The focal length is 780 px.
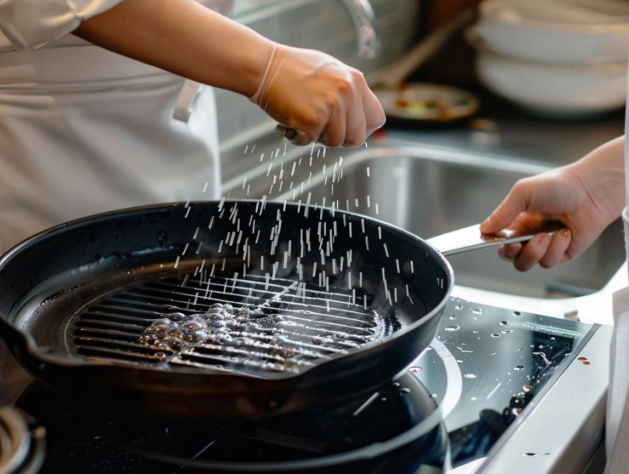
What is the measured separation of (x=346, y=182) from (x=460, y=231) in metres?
0.80

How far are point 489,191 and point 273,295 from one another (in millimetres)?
1004

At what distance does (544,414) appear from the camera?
73 cm

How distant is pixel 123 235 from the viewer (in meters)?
0.92

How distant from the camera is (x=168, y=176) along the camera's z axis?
3.48 ft

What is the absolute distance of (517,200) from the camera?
100cm

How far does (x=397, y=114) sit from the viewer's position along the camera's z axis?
1912 millimetres

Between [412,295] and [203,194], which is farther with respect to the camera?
[203,194]

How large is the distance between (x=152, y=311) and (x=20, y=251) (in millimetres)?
149

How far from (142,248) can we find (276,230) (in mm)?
164

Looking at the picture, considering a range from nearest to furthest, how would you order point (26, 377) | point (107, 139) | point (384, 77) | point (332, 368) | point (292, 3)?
point (332, 368) < point (26, 377) < point (107, 139) < point (292, 3) < point (384, 77)

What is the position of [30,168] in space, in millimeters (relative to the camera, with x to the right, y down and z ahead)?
(-349, -84, 953)

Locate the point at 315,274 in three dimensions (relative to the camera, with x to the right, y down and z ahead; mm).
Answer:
(1, 46, 947)

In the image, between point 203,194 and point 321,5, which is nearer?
point 203,194

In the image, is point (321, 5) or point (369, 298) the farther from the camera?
point (321, 5)

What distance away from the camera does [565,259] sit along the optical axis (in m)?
1.07

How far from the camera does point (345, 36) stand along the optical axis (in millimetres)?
1934

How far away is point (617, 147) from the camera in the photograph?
3.36 ft

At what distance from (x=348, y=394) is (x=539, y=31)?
4.72 ft

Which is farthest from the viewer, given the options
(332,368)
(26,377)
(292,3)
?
(292,3)

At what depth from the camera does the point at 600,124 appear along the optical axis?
6.48 feet

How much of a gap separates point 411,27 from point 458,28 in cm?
15

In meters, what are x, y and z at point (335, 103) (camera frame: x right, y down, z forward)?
(0.02, -0.13, 0.73)
